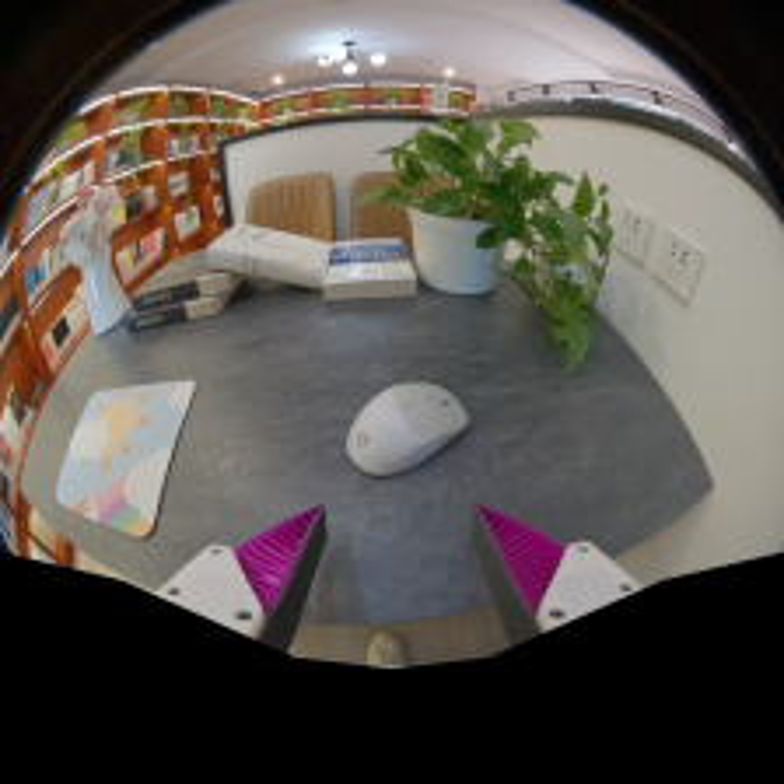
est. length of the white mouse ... 96mm
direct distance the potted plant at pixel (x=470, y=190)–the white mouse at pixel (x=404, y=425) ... 292mm
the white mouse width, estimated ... 59mm
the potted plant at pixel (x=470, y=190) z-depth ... 305mm
